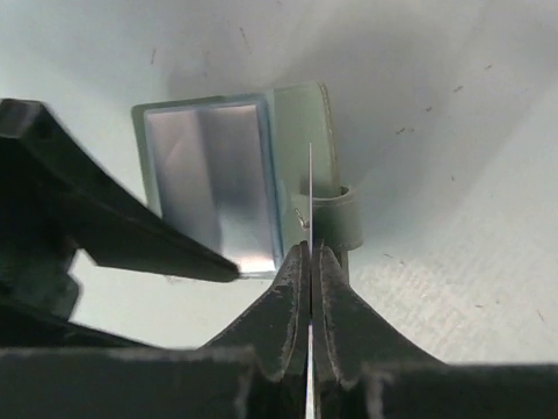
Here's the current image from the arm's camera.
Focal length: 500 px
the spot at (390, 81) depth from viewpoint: 0.222 metres
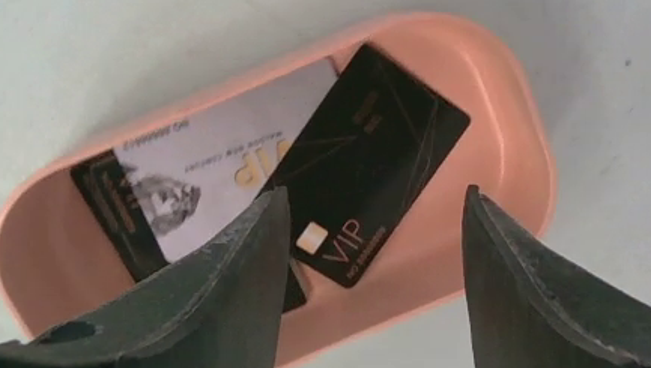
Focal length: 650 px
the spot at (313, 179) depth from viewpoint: 0.254 metres
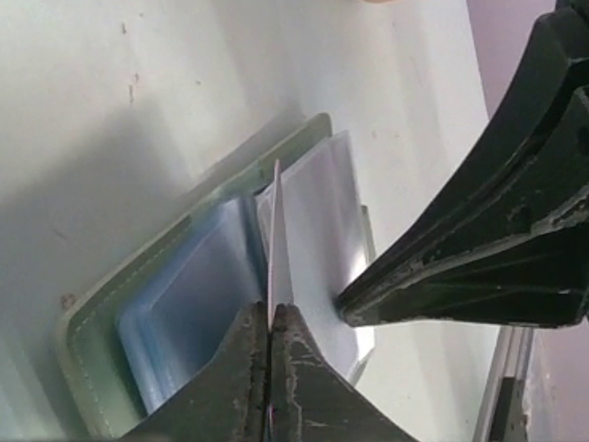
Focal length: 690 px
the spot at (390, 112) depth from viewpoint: 0.358 metres
